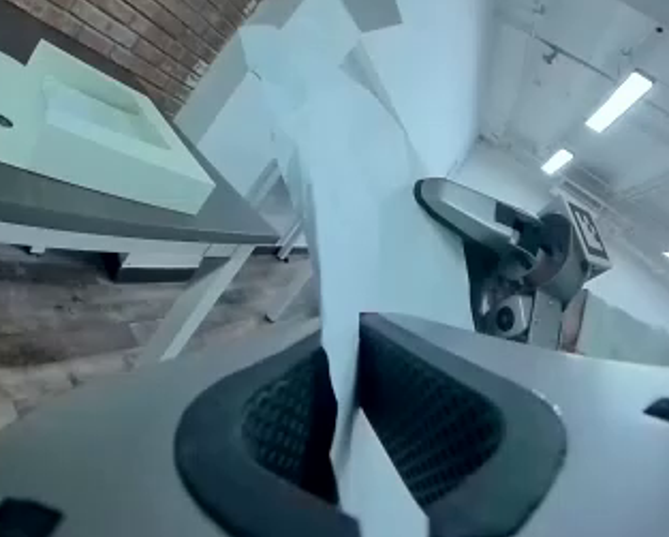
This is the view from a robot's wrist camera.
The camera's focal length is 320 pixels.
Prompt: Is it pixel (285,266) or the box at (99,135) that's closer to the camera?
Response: box at (99,135)

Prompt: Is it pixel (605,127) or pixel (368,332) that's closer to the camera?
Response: pixel (368,332)

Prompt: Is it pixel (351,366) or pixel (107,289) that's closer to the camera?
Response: pixel (351,366)

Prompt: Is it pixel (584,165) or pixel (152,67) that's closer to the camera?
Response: pixel (152,67)

